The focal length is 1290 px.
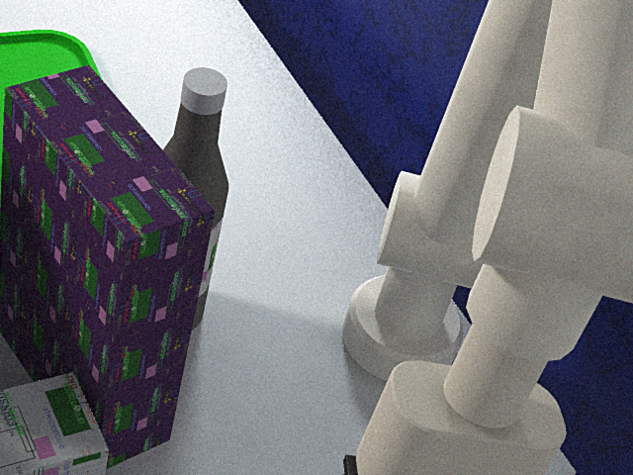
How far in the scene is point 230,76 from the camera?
1255 millimetres

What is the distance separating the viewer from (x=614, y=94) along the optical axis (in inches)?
21.71

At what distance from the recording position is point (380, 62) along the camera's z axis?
1253mm

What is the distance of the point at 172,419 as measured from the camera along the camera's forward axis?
0.918m

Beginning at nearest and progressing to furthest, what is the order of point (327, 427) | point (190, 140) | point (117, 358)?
point (117, 358), point (190, 140), point (327, 427)

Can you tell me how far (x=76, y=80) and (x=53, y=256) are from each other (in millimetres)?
116

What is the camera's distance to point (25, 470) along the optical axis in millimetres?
809

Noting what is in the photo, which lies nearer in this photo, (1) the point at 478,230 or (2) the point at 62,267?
(1) the point at 478,230

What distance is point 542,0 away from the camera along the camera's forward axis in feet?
2.343

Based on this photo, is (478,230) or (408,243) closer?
(478,230)

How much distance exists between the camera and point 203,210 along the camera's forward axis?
77.4 cm

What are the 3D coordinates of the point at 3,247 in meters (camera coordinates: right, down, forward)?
(-0.223, 0.007, 0.912)

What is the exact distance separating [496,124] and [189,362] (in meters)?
0.326

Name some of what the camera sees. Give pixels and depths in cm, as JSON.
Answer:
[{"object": "box", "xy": [98, 254], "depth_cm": 78.2}]

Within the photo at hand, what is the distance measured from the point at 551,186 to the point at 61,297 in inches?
16.36

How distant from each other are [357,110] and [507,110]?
0.524 meters

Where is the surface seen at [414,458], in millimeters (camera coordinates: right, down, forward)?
(48, 108, 633)

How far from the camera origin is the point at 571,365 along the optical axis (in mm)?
1082
